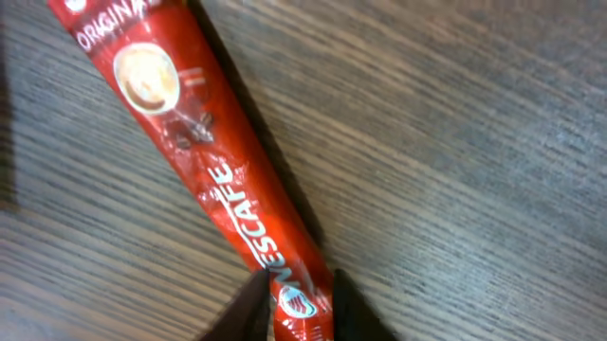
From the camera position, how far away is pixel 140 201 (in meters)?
0.108

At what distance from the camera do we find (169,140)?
8.0 centimetres

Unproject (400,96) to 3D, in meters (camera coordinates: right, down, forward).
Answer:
(0.025, -0.018, 0.076)

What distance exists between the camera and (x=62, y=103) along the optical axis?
94mm

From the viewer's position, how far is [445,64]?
71 millimetres

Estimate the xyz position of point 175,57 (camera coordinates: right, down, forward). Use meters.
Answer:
(-0.028, -0.026, 0.069)

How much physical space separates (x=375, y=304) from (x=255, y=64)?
0.094m

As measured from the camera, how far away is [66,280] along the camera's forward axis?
142mm

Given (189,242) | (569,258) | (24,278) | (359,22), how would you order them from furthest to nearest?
(24,278) → (189,242) → (569,258) → (359,22)

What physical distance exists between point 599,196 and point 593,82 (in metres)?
0.032

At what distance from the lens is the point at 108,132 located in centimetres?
9.6

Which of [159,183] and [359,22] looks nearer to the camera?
[359,22]

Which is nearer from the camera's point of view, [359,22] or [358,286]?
[359,22]

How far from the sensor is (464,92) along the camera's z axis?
0.073 meters

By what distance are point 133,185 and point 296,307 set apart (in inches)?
2.73

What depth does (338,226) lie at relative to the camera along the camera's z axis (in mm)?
99

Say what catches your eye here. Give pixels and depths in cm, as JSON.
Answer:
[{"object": "red coffee sachet", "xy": [205, 162], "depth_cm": 8.1}]

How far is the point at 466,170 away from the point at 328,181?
0.038 meters
